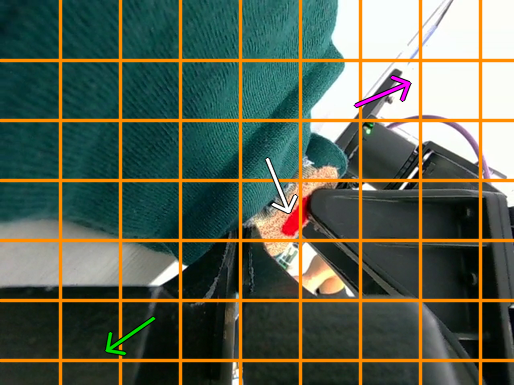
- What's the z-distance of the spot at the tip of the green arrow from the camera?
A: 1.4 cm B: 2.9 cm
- B
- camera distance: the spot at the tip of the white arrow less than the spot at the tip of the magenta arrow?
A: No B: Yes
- B
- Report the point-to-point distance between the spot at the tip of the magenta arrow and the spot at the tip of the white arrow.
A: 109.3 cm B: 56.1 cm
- B
